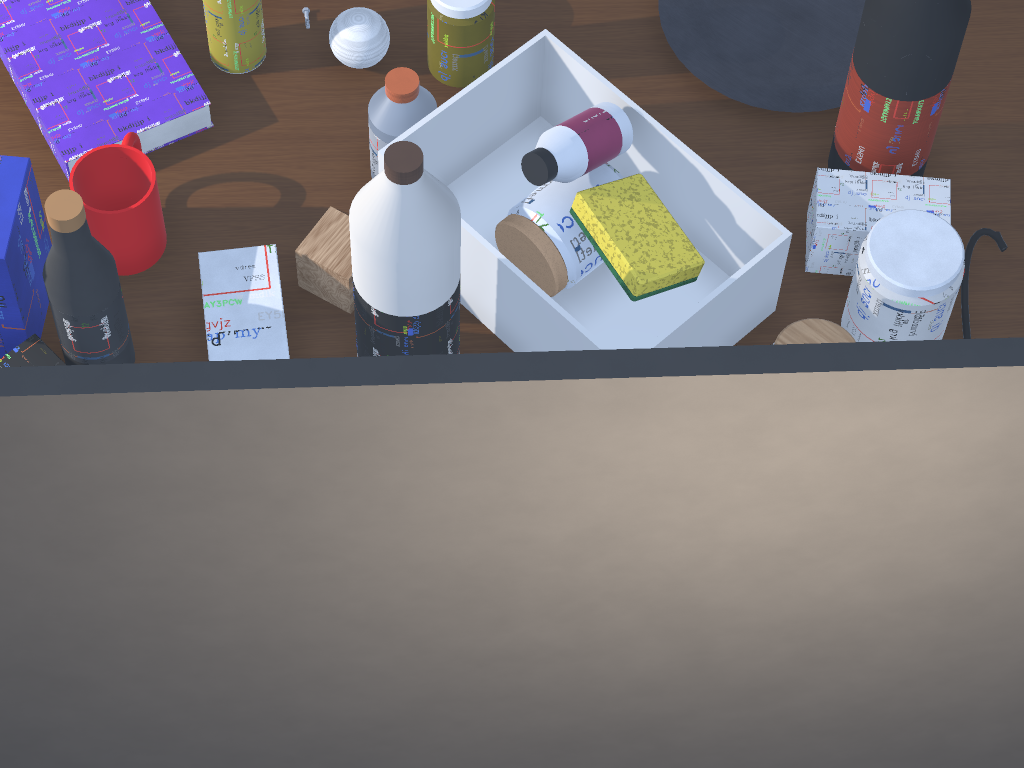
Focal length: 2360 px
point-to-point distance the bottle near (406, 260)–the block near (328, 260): 0.23 meters
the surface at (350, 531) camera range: 1.54 meters
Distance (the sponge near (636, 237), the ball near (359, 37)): 0.37 meters
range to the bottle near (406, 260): 1.83 meters
